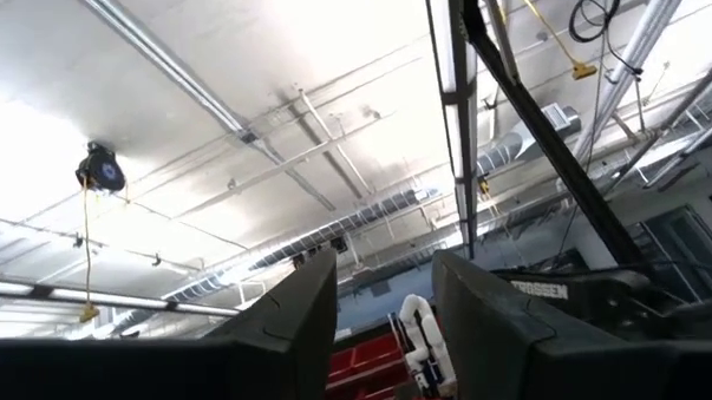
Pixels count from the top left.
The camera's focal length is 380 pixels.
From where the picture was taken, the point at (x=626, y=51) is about 10ft away.
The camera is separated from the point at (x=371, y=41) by 8ft.
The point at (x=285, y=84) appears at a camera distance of 8ft.
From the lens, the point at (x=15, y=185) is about 8ft away.
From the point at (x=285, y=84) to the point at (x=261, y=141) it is 2ft.
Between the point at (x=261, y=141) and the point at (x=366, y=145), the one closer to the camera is the point at (x=261, y=141).
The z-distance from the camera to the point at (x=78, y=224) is 10ft.
